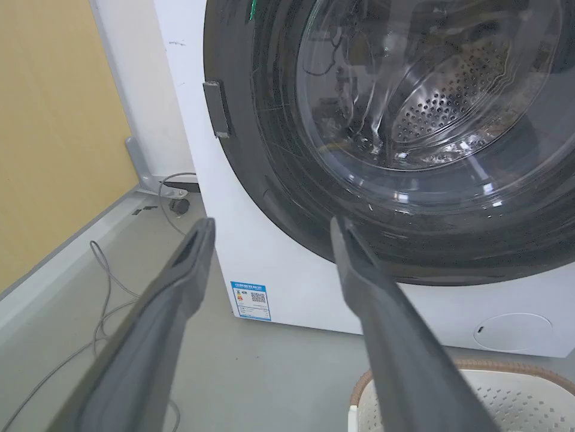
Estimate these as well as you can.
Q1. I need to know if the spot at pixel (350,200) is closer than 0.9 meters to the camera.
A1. yes

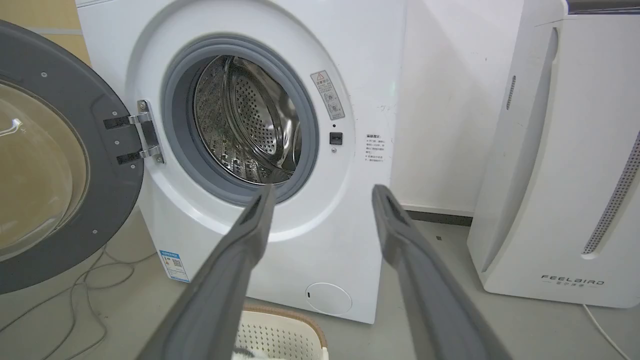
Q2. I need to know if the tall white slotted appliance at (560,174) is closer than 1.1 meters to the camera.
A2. yes

